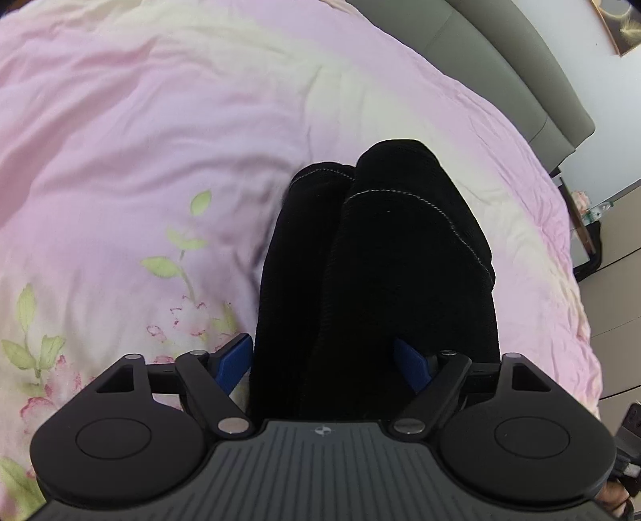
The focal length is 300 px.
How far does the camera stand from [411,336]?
13.9cm

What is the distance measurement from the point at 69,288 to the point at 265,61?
31.3 cm

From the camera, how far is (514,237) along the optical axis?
545 mm

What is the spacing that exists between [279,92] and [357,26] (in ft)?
1.433

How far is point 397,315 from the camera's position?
144 mm

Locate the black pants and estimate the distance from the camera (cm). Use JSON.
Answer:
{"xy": [381, 281], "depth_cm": 15.1}

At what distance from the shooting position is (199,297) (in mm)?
171

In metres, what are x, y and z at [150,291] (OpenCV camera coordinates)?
(-0.100, 0.011, 0.154)

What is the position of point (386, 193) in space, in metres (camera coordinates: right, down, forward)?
(0.037, -0.045, 0.163)

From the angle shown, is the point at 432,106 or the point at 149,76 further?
the point at 432,106

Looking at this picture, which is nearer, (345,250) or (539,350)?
(345,250)

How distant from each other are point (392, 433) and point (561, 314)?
2.880 feet

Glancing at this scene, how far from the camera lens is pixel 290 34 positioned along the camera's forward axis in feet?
1.134

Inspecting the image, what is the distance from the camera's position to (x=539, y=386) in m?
0.068

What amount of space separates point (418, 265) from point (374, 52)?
558mm

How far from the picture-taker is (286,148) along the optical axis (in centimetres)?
25.1

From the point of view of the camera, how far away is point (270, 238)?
21.5 cm

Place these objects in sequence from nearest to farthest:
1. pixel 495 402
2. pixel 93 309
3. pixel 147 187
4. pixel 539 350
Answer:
pixel 495 402 < pixel 93 309 < pixel 147 187 < pixel 539 350
